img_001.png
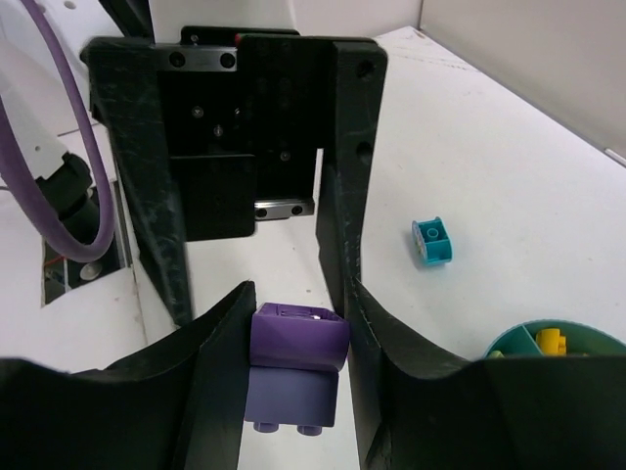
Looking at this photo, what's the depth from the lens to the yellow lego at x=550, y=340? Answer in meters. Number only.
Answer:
0.33
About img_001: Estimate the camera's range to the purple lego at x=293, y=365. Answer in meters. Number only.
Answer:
0.13
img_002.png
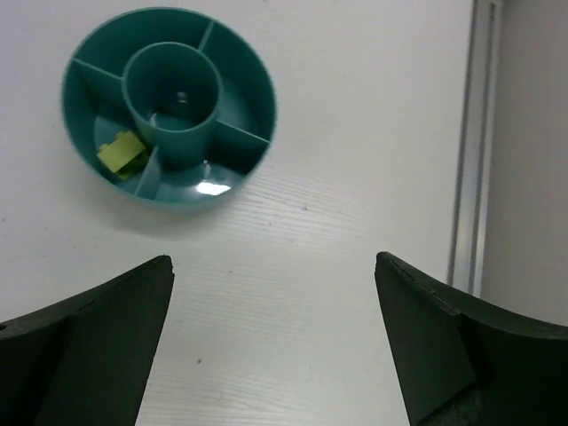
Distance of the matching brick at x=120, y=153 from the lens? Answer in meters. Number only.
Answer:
0.27
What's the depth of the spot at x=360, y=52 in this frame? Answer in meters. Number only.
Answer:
0.40
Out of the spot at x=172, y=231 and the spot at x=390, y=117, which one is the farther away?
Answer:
spot at x=390, y=117
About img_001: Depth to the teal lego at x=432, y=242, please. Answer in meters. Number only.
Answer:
0.46
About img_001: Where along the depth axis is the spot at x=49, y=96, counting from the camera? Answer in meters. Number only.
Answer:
0.71
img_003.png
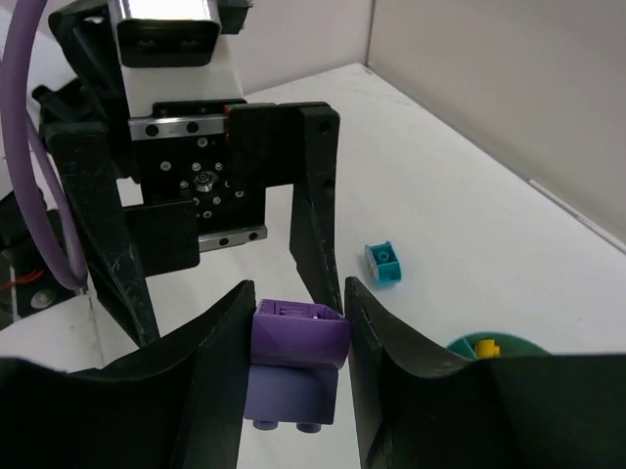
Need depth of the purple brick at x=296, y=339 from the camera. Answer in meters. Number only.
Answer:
0.12
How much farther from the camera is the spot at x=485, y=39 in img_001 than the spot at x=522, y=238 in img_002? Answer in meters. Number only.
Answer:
0.35
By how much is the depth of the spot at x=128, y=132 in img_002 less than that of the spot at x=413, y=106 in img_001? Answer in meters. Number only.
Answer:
0.43
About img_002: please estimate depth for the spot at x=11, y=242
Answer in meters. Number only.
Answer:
0.29
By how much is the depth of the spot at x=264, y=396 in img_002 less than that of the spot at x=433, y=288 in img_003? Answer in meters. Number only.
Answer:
0.20
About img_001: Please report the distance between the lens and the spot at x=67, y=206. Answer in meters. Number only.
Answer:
0.51
